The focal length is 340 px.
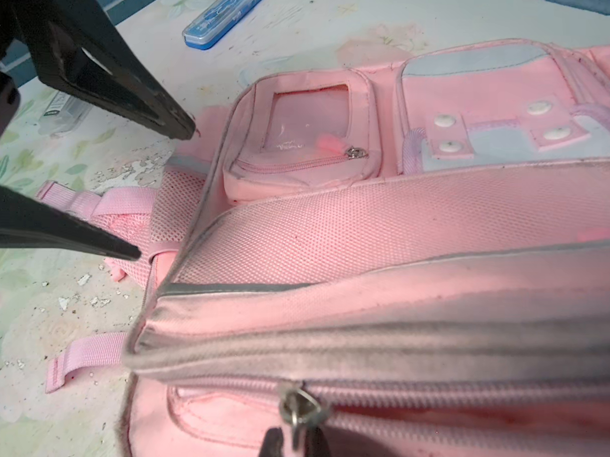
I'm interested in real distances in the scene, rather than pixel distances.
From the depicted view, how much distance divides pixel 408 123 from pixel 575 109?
0.10 m

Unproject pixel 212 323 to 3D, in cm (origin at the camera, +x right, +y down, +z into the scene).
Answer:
(-3.3, 3.2, 11.8)

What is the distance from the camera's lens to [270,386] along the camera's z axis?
0.10 m

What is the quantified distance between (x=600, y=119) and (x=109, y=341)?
36.9 centimetres

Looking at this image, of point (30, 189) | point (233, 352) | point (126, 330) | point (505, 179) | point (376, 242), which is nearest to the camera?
point (233, 352)

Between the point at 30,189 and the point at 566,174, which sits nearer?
the point at 566,174

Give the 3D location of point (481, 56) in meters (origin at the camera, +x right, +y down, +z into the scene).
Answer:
(0.137, -0.125, 0.279)

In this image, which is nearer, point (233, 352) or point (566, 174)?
point (233, 352)

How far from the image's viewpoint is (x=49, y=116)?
1.519 ft

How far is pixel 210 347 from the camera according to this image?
0.351 ft

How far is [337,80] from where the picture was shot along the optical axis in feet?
0.99

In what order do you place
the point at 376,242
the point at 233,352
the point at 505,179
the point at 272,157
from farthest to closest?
1. the point at 272,157
2. the point at 505,179
3. the point at 376,242
4. the point at 233,352

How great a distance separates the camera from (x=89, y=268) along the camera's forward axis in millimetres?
311

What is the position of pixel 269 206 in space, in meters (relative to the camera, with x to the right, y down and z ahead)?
(-0.018, -0.010, 0.171)

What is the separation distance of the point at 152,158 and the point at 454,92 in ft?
1.02

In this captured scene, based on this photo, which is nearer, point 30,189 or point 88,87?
point 88,87

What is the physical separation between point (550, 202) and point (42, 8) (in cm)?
20.4

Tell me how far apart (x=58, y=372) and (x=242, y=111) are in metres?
0.25

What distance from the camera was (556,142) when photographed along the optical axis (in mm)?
208

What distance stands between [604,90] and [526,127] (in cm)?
5.9

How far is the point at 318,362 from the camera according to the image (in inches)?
3.83

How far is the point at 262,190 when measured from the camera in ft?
0.70

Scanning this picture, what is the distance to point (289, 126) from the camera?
0.27 m
